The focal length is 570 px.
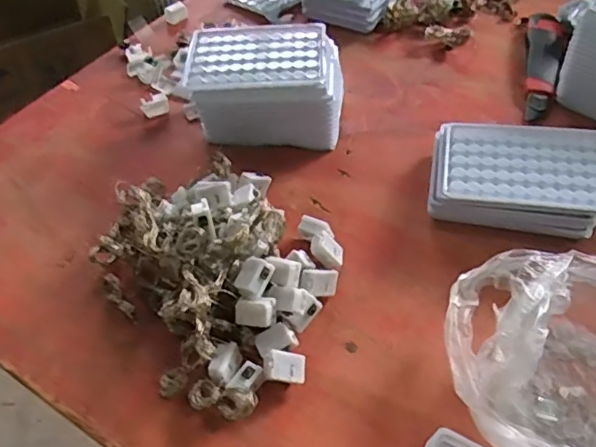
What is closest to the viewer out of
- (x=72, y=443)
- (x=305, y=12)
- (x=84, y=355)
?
(x=84, y=355)

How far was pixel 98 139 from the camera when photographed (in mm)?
571

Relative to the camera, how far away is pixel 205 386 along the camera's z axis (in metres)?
0.380

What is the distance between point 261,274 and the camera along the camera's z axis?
39.8 centimetres

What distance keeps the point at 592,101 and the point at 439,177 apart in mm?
191

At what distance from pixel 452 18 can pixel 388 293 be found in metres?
0.399

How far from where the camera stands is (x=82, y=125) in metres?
0.589

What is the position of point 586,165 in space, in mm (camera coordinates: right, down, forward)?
(234, -47, 463)

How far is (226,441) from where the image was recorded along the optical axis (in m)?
0.368

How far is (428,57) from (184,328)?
0.411m

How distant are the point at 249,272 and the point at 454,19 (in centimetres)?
45.3

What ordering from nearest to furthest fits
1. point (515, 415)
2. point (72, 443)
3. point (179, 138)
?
point (515, 415) → point (179, 138) → point (72, 443)

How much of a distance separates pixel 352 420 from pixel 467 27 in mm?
491

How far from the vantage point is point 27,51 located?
127.5 centimetres

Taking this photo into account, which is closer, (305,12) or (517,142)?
(517,142)

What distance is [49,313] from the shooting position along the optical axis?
17.40 inches

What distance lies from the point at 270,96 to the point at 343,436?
0.294 m

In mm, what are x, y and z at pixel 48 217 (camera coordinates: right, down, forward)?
(-222, -5, 507)

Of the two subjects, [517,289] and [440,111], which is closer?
[517,289]

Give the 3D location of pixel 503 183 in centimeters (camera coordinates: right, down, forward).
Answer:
(16.4, -3.2, 45.7)

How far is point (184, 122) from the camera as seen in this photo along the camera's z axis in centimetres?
58.6

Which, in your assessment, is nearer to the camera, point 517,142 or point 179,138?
point 517,142

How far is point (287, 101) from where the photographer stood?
0.515 meters
